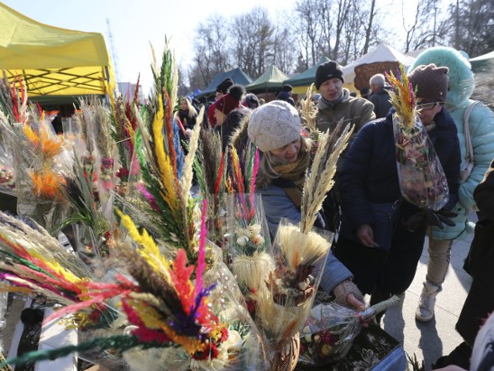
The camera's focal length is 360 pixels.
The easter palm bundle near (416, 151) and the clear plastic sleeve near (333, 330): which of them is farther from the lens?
easter palm bundle
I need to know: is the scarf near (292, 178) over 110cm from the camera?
yep
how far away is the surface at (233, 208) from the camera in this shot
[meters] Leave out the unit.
1.09
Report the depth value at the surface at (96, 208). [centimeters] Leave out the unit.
124
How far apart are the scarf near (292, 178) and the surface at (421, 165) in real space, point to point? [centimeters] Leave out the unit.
59
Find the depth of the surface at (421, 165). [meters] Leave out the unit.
1.59
